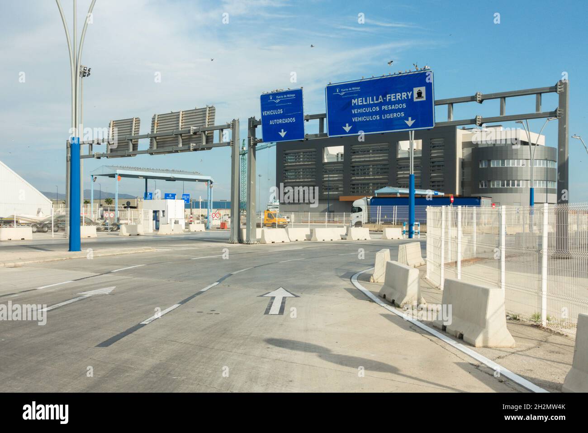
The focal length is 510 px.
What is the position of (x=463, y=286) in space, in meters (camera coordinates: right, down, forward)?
(2.68, 1.10, 8.08)

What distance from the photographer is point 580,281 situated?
8742 mm

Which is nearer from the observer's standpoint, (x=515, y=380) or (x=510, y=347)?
(x=515, y=380)

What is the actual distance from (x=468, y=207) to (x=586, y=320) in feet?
26.9

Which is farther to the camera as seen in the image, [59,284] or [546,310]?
[59,284]

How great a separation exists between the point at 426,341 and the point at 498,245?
3.95 metres

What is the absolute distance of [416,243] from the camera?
19.0 meters

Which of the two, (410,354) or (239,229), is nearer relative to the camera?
(410,354)

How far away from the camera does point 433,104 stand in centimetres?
2259

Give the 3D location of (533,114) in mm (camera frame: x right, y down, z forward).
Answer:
(9319, -3951, 19938)

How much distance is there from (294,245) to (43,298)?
22551 mm

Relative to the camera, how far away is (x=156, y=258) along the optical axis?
70.9 feet

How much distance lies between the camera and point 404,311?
1019 centimetres

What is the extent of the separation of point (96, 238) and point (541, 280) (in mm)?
34207

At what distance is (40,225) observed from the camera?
44.3 m

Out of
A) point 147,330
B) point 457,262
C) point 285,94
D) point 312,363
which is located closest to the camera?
point 312,363

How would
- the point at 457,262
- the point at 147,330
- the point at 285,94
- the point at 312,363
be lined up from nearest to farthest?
the point at 312,363 < the point at 147,330 < the point at 457,262 < the point at 285,94

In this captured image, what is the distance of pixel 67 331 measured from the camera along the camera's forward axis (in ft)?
26.1

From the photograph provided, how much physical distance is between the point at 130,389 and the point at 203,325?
3375 mm

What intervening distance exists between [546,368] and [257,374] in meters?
3.57

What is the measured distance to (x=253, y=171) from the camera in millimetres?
30172

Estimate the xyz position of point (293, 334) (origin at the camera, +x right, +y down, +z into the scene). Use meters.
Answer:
(0.00, 1.84, 8.02)

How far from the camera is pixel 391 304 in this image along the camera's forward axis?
11.2m
